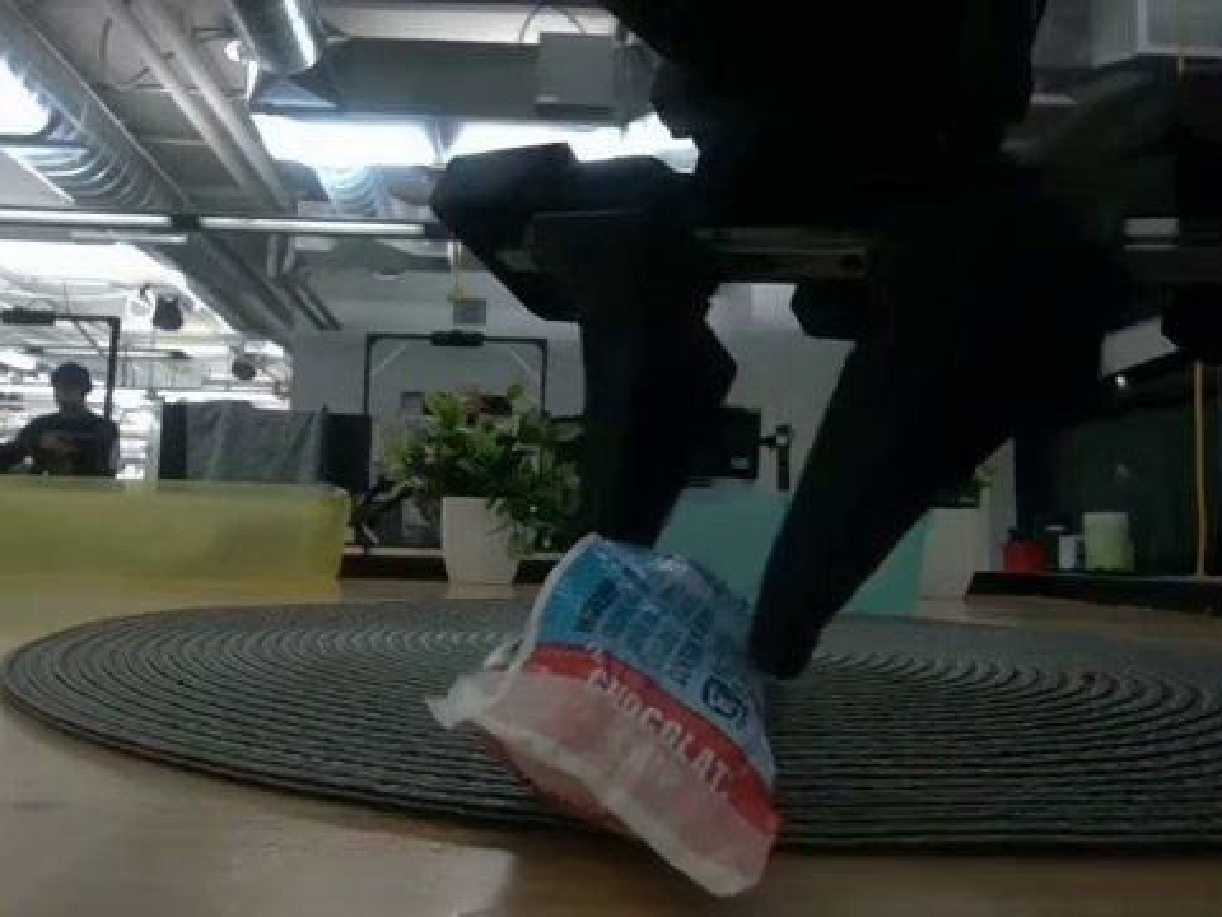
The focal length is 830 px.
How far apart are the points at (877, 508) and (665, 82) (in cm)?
9.5
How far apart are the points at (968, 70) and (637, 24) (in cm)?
5.6
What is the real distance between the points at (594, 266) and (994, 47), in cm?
8.3
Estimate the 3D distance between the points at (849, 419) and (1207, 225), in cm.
5.9
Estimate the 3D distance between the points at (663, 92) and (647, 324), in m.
0.047
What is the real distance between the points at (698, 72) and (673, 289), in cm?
4.3
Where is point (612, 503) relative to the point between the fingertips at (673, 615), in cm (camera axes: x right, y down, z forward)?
-1.0, -2.0, 1.0
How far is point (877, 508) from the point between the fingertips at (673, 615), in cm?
4.0
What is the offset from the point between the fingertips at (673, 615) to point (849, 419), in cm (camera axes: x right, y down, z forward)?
2.6, -3.5, -1.6
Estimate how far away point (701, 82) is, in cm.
16.5
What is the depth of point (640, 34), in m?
0.153
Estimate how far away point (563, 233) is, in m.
0.173
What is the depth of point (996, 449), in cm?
15.6
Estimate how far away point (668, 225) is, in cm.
18.2
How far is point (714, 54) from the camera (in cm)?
15.8
